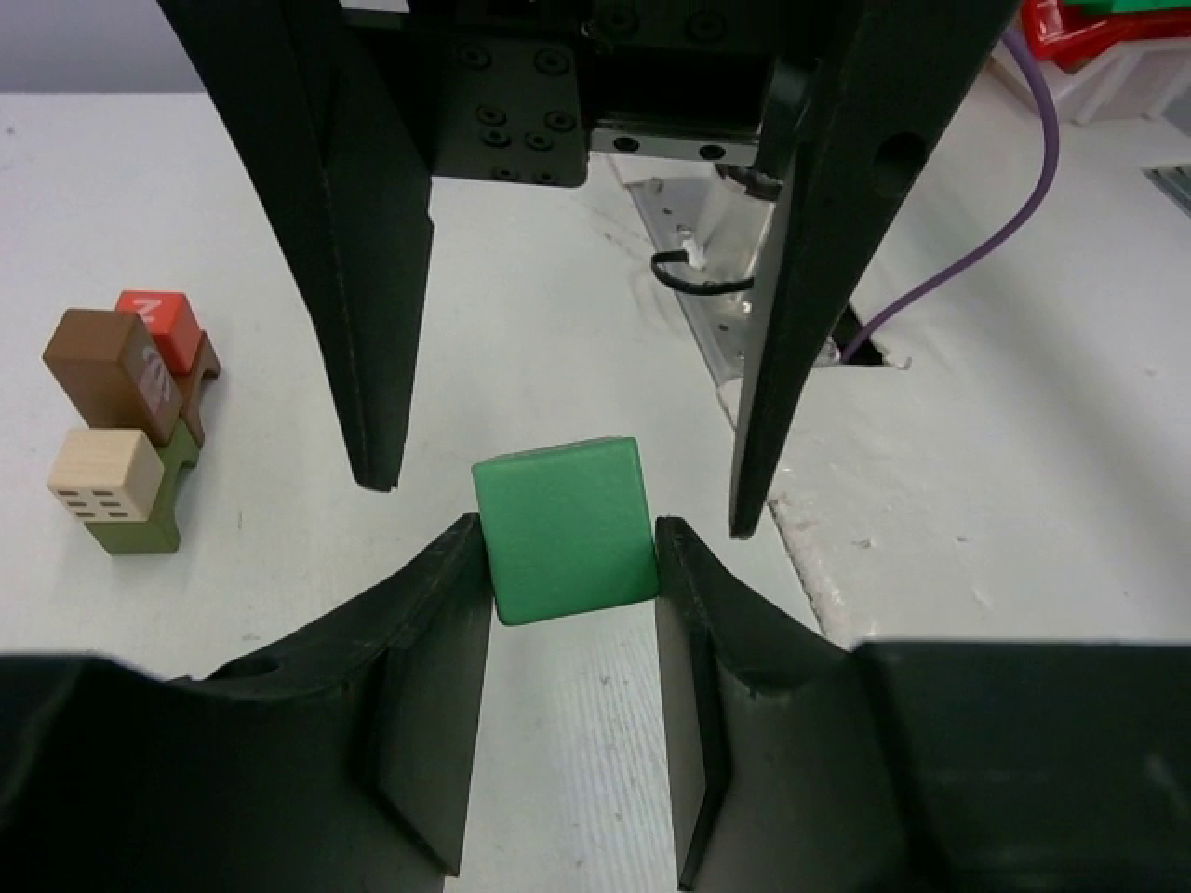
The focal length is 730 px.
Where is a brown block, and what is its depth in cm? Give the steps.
Pixel: (103, 354)
Opposite edges: (71, 309), (162, 445)
Apparent span = √((162 - 71)² + (445 - 309)²) = 164 px
Actual span ≈ 6.9 cm
Distance from the camera = focal length · actual span / apparent span = 730 · 6.9 / 164 = 30.7 cm
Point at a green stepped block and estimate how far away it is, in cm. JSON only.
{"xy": [564, 527], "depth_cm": 15.1}
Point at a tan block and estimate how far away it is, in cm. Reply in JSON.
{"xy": [103, 475], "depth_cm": 29.7}
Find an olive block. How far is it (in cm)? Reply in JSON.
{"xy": [159, 516], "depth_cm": 32.6}
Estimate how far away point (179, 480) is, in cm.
36.9
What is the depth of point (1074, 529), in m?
0.420
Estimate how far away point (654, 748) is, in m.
0.322
